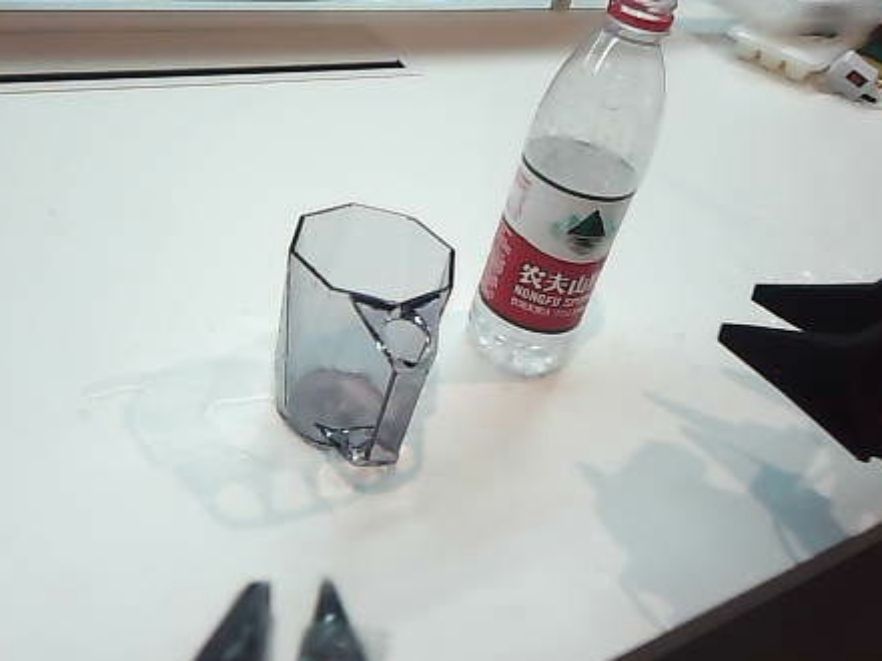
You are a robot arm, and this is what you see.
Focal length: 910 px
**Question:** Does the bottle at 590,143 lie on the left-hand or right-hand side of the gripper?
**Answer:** right

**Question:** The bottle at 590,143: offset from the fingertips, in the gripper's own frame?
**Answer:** 11.1 cm to the right, 9.4 cm down, 36.7 cm forward

